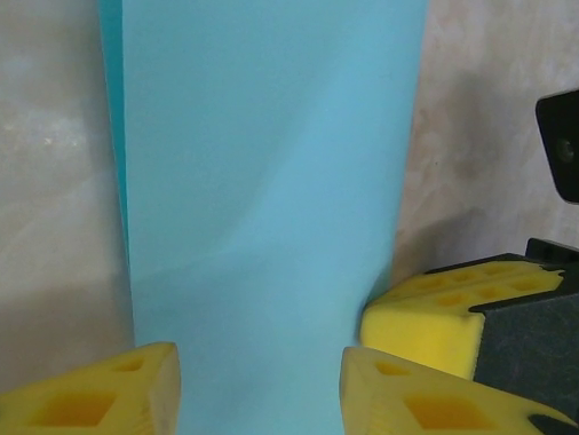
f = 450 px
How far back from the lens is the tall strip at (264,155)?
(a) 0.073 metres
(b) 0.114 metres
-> b
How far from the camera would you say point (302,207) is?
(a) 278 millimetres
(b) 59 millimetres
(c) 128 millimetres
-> c
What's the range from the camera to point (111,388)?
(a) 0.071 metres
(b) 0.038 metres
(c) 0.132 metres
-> a
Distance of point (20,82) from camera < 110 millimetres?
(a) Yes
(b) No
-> a
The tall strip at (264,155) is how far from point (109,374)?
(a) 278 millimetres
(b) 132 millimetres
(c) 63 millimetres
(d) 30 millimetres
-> c
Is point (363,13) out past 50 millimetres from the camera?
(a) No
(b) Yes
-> b
